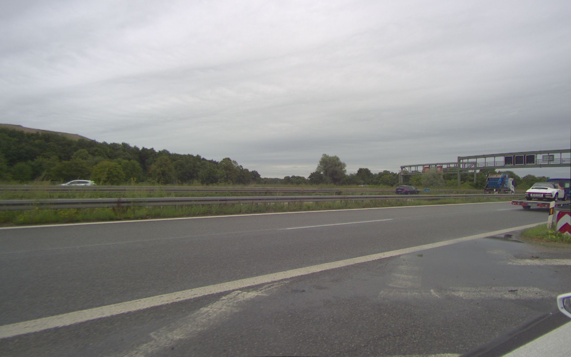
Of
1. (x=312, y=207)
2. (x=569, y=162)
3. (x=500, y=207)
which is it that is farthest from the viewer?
(x=569, y=162)

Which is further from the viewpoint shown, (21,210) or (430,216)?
(430,216)

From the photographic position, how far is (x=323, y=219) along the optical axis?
37.3ft

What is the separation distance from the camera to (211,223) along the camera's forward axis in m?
9.64

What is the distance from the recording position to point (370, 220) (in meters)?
11.7

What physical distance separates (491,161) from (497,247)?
69900mm

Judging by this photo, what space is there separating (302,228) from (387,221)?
3935 mm

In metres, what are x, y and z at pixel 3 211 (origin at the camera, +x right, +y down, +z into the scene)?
(-8.94, 0.94, 9.20)

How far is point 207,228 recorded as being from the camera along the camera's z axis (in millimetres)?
8712

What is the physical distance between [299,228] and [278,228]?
0.67 m

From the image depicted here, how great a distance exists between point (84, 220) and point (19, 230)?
2079 mm

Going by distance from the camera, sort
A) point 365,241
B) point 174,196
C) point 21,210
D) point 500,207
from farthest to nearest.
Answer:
point 500,207 → point 174,196 → point 21,210 → point 365,241

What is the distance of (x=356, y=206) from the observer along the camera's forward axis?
17814 millimetres

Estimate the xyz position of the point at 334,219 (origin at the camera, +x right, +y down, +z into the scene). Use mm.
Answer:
(1839, 1465, 11503)

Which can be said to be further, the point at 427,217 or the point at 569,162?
the point at 569,162

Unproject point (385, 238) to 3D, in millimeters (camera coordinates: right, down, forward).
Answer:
(2627, 1499, 7886)

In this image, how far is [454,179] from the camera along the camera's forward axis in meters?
71.6

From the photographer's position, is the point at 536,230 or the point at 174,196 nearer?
the point at 536,230

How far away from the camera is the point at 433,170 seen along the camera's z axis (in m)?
58.9

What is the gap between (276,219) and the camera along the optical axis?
11035 mm

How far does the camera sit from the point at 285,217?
11.6 m

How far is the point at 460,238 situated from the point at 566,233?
3.20m

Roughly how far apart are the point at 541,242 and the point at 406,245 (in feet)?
16.4
